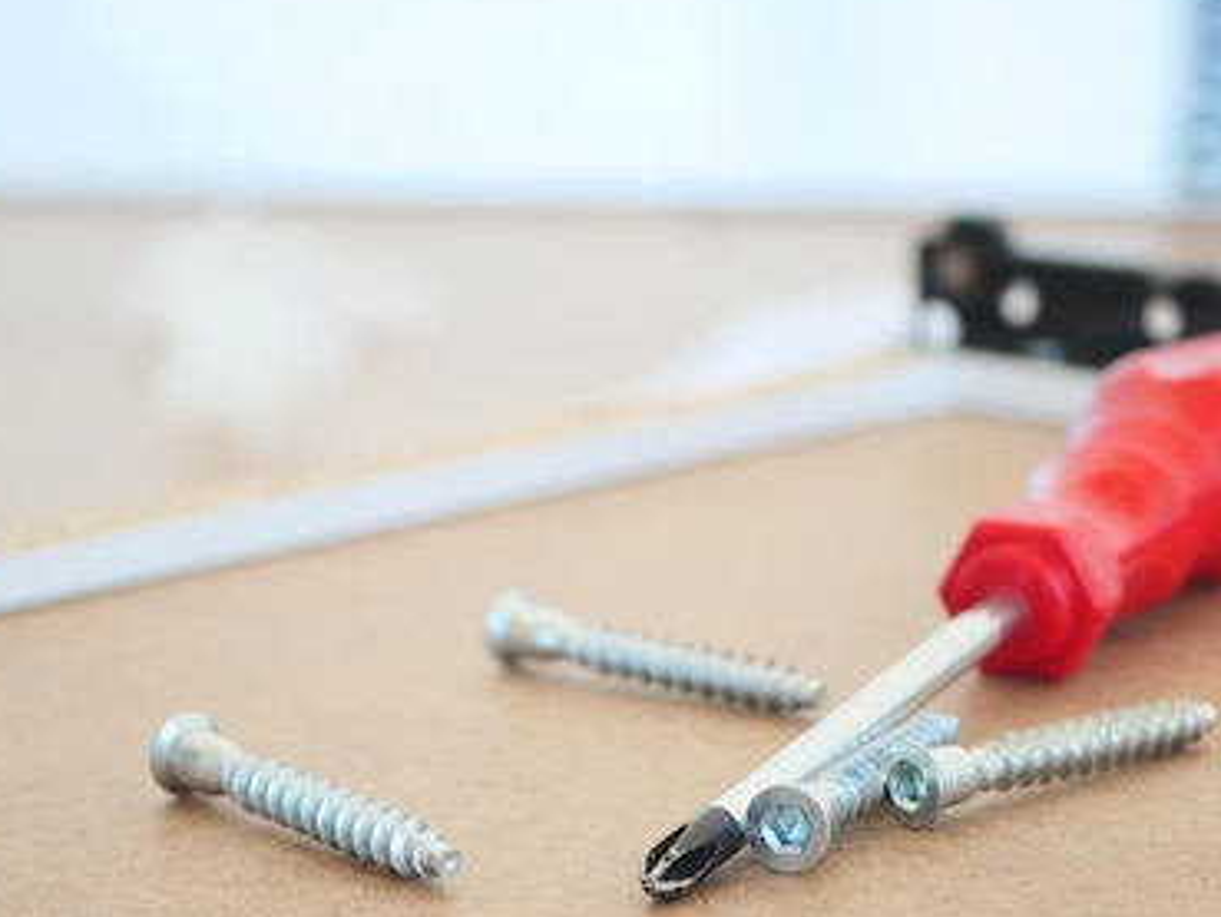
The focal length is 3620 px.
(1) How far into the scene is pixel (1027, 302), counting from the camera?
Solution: 0.718 metres.
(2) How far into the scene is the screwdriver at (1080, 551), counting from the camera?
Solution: 0.515 metres.
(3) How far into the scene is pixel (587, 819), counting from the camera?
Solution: 0.473 metres.
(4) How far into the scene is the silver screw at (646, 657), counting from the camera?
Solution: 0.516 metres.
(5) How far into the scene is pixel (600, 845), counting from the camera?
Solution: 0.464 metres.
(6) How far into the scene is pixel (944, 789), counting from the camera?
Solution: 0.460 metres.
